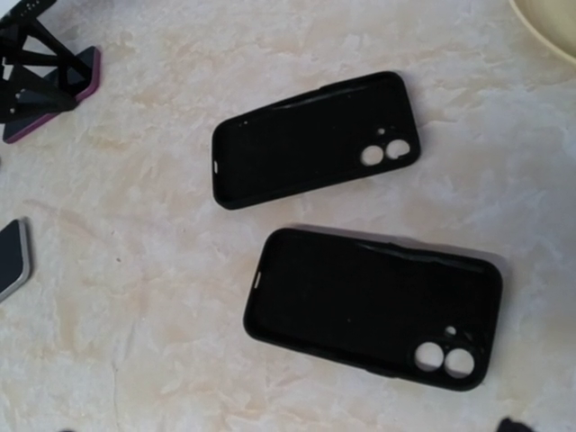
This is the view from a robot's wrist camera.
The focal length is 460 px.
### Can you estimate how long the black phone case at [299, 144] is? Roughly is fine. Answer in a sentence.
Based on the photo, the length of the black phone case at [299, 144] is estimated at 15 centimeters.

